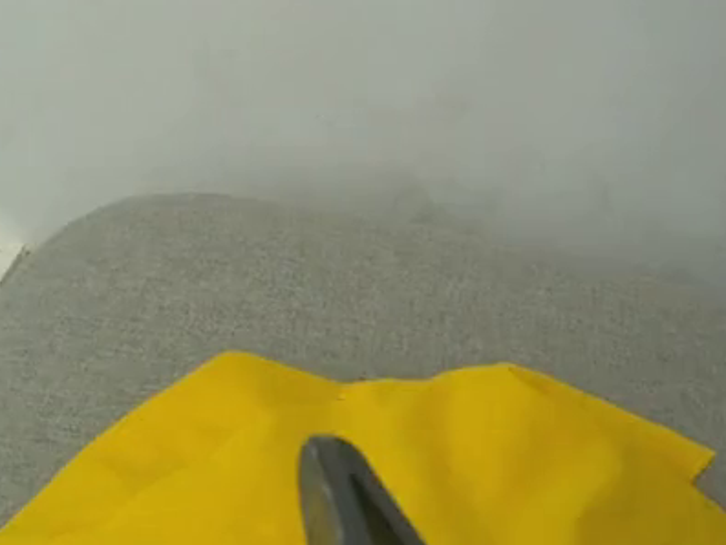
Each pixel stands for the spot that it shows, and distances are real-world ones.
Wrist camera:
Distance, pixel (416, 399) to pixel (437, 480)? Round it. Reply in plain English.
About 4 cm, straight-line.
Answer this for the image: pixel (558, 461) closer to the camera than pixel (2, 86)? True or false?
True.
Pixel (653, 236) — depth? Round it. Reply in plain English.
I'd estimate 52 cm.
Can you tell how far pixel (683, 544) is from the camera? Round it. Reply in plain English.
Depth: 30 cm.
Pixel (437, 480) is how far from the camera? Round it. Reply in plain English.
29 cm.
